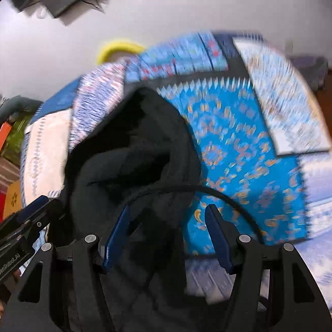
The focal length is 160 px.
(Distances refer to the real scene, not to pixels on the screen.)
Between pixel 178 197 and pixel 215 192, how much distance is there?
0.048 m

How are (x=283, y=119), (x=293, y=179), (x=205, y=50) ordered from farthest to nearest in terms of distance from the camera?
(x=205, y=50), (x=283, y=119), (x=293, y=179)

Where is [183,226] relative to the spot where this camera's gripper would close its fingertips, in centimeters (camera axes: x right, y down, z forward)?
(2.1, 3.2, 4.6)

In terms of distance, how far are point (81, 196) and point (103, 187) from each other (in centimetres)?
3.1

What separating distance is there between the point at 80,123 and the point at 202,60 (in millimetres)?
286

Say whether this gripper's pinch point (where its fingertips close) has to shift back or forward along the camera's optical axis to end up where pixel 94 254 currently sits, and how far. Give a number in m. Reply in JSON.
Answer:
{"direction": "back", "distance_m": 0.065}

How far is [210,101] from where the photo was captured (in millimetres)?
230

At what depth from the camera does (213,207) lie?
0.330ft

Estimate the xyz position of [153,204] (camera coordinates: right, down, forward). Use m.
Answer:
(-0.013, 0.043, 0.168)

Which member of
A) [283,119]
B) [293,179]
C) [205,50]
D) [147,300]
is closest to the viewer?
[147,300]

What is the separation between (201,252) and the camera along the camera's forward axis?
0.151m

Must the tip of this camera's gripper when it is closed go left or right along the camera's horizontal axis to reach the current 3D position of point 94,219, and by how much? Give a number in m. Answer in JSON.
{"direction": "left", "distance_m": 0.081}

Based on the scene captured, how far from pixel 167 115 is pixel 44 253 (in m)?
0.214

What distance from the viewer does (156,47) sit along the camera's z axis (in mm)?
275

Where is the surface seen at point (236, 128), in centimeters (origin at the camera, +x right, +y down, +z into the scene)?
(10.2, -5.4, 20.9)

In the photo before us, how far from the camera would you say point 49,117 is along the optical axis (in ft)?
1.106

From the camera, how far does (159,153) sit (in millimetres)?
189

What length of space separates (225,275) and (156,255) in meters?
0.079

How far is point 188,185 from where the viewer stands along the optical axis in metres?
0.180

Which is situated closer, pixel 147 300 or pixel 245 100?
pixel 147 300

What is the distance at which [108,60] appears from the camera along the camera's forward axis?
870 mm

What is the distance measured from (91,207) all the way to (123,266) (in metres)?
0.075

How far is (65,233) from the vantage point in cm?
17.7

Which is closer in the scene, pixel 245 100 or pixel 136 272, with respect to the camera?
pixel 136 272

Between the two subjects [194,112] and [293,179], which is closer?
[293,179]

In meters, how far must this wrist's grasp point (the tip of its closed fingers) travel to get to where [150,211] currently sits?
0.042

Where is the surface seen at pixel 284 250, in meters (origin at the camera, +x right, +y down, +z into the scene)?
(0.062, 0.043, 0.055)
